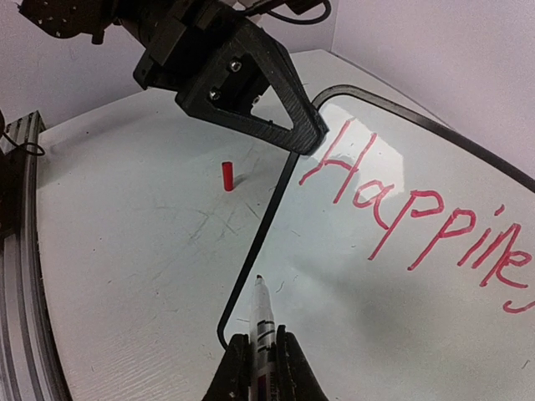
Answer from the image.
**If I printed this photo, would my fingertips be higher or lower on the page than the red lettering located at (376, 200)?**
lower

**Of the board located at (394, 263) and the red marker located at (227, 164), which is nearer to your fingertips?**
board

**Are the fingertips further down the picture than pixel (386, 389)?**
no

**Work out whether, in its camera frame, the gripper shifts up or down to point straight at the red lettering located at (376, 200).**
up

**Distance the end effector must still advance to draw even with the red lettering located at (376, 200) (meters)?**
0.064

